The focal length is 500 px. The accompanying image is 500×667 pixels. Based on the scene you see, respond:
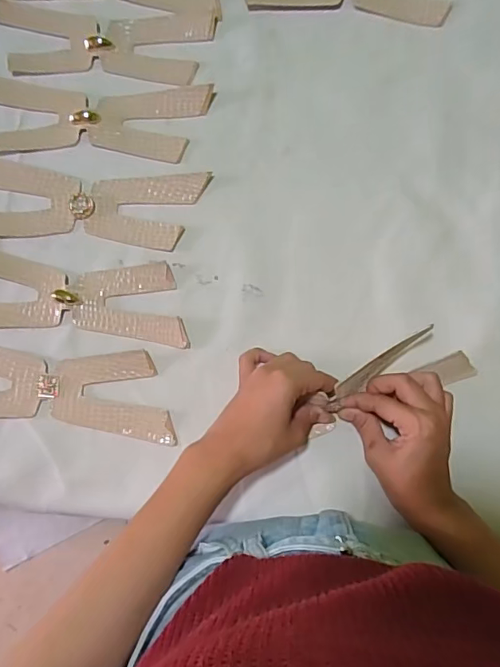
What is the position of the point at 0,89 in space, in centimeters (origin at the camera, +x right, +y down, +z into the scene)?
(-25.4, -24.8, 51.0)

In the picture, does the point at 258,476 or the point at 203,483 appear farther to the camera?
the point at 258,476

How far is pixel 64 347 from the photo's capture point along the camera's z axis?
473mm

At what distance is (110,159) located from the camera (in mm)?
492

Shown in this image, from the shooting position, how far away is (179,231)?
1.577 ft

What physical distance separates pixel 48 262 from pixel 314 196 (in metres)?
0.261

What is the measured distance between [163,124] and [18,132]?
148 millimetres

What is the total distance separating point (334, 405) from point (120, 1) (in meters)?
0.459

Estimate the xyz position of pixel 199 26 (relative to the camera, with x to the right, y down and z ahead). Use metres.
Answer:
(-0.050, -0.308, 0.508)

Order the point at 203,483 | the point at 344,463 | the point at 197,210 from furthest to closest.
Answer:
1. the point at 197,210
2. the point at 344,463
3. the point at 203,483

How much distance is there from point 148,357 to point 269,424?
14.3 cm

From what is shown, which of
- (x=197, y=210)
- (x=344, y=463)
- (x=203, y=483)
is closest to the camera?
(x=203, y=483)

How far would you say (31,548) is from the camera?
45.34 inches

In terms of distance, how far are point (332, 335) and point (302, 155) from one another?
0.173 metres

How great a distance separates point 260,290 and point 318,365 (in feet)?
0.288

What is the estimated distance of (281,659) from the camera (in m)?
0.167

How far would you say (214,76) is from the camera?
49.9 cm

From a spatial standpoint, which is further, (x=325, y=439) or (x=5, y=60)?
(x=5, y=60)

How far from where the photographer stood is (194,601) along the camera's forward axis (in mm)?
241

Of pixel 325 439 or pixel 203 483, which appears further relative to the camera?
pixel 325 439

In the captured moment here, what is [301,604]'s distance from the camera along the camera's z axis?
209 mm

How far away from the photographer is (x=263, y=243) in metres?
0.473

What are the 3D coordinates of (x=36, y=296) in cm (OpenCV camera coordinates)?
(-20.5, -3.5, 47.9)
